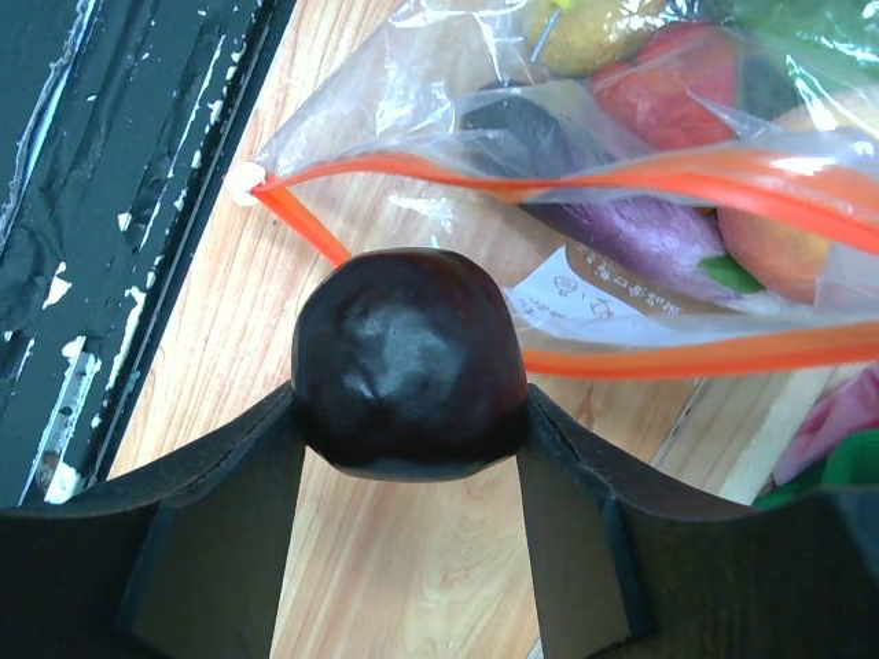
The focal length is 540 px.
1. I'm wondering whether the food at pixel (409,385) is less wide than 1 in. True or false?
False
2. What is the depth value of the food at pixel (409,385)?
~4.4 in
